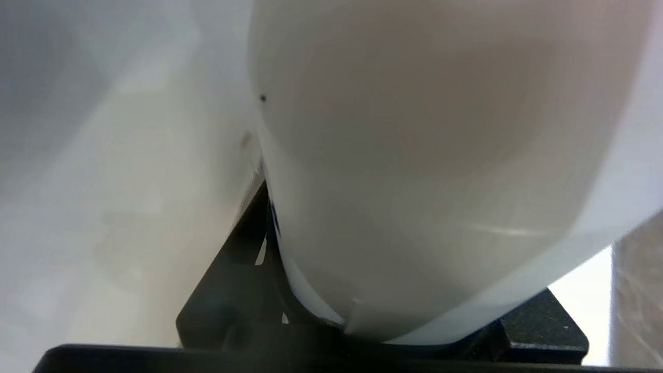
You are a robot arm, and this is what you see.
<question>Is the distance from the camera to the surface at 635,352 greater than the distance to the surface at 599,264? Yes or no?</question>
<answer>No</answer>
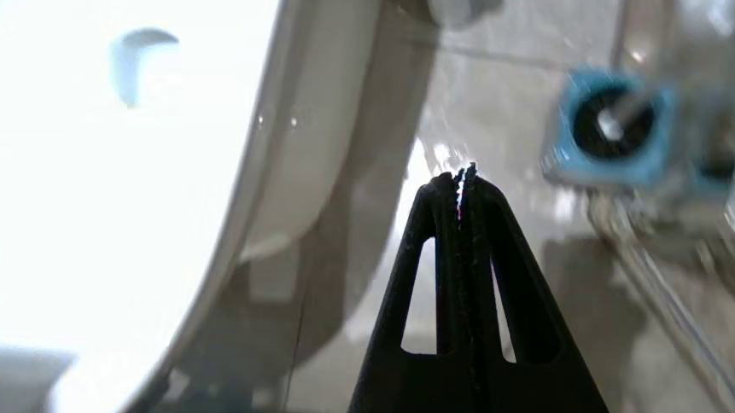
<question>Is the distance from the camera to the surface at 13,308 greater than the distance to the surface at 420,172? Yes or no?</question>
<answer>No</answer>
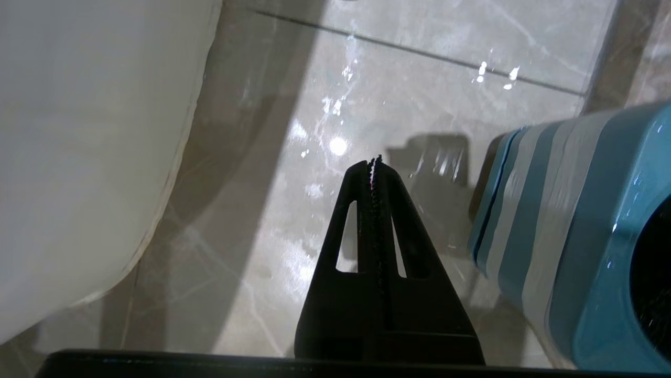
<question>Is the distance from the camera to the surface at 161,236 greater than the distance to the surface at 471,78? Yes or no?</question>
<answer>Yes</answer>
